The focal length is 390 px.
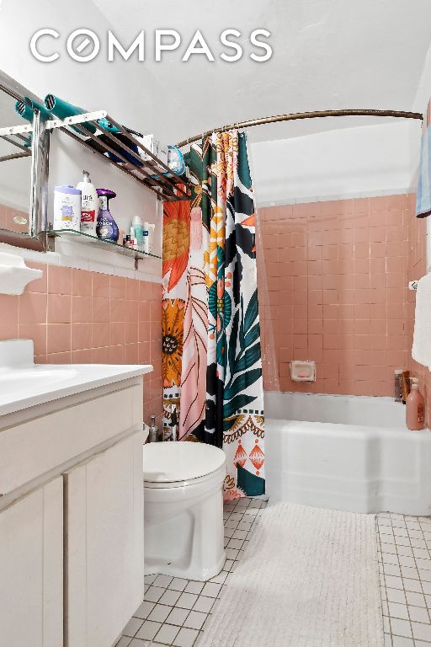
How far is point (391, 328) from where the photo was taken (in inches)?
104

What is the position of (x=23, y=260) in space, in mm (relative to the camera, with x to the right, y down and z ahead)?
(-643, -210, 1307)

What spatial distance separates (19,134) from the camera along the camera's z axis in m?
1.34

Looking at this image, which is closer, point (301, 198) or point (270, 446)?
point (270, 446)

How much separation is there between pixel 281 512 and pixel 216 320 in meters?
1.06

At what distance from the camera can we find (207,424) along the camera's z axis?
214 centimetres

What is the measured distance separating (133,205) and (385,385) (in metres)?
1.97

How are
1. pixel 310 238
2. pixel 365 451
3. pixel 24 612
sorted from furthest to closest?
pixel 310 238 → pixel 365 451 → pixel 24 612

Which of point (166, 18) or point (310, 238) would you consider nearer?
point (166, 18)

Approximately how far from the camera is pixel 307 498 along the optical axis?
2.10 m

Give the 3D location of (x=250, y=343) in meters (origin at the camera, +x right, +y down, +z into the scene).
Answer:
(0.19, 0.11, 2.14)

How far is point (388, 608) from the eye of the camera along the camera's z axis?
1.34 m

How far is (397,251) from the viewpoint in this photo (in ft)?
8.62

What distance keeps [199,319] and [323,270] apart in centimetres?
108

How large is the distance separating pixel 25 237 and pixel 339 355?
2129 mm

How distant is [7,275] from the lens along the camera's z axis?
1201 mm

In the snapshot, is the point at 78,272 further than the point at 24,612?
Yes

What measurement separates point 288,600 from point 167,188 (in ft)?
6.42

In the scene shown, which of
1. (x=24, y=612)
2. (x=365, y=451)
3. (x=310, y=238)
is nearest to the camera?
(x=24, y=612)

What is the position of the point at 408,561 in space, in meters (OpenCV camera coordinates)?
(0.79, 0.98, 1.61)

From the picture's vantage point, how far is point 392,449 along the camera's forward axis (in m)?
2.00

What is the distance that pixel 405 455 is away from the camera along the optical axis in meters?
1.98

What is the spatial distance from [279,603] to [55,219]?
1591 millimetres
